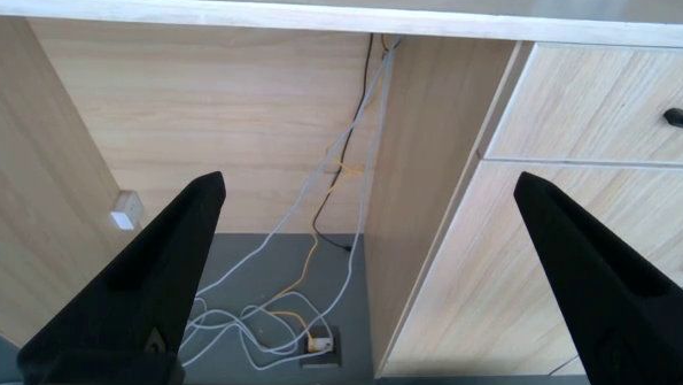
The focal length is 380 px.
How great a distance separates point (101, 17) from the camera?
1.000 feet

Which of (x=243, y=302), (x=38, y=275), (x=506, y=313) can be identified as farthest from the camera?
(x=243, y=302)

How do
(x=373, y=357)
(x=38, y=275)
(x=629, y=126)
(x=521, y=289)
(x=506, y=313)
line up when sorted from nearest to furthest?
(x=629, y=126) < (x=521, y=289) < (x=506, y=313) < (x=38, y=275) < (x=373, y=357)

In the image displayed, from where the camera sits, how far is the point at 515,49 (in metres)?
0.345

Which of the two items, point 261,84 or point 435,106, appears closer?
point 435,106

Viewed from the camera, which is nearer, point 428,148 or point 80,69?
point 428,148

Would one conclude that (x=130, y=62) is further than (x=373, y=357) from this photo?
No

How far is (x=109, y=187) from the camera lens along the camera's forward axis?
111.9 centimetres

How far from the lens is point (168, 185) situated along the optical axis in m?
1.176

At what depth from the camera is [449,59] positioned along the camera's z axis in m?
0.522

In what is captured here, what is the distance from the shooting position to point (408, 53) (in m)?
0.740

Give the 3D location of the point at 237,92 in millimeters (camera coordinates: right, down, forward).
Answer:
(-252, -240, 950)

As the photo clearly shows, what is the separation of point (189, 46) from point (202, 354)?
0.818 m

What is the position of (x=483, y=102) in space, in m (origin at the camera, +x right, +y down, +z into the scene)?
(0.149, -0.092, 0.404)

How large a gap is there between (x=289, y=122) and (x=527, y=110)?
71.4 centimetres

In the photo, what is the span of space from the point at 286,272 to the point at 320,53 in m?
0.698

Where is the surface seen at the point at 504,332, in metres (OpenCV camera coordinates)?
(0.335, 0.288, 0.784)

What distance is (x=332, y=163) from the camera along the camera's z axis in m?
1.117

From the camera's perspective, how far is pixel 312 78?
3.025 ft

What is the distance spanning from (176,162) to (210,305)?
43.9cm

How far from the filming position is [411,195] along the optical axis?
0.703 metres

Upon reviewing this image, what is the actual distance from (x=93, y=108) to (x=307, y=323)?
81.2 cm

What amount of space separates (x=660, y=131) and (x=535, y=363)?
71.7cm
